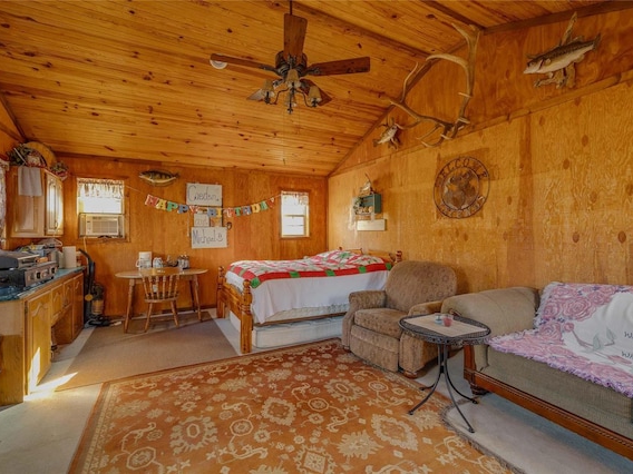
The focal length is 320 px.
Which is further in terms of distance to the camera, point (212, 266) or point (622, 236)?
point (212, 266)

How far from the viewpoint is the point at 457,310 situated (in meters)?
2.45

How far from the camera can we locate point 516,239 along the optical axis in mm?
3031

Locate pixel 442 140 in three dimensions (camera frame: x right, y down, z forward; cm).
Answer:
(148, -113, 375)

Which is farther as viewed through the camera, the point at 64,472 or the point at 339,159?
the point at 339,159

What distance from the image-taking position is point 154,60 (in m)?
3.27

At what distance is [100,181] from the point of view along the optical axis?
4.69m

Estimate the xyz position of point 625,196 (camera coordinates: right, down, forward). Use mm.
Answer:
(2251, -296, 2363)

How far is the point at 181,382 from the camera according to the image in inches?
107

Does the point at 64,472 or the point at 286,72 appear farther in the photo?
the point at 286,72

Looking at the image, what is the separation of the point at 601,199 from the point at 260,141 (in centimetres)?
407

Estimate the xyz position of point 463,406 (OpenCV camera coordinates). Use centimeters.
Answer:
(108, 126, 237)

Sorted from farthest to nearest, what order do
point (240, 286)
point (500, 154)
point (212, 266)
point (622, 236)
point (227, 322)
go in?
point (212, 266)
point (227, 322)
point (240, 286)
point (500, 154)
point (622, 236)

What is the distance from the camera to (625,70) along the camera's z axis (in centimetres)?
234

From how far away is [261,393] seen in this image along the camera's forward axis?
99.7 inches

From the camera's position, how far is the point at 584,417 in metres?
1.81

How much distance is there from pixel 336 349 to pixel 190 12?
358 centimetres

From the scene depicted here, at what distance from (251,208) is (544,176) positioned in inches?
165

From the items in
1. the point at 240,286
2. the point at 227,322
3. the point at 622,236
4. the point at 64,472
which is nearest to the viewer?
the point at 64,472

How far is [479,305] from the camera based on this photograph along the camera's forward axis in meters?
2.40

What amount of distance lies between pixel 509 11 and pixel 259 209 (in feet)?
13.8

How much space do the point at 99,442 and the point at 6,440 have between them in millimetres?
600

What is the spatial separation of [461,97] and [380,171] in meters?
1.52
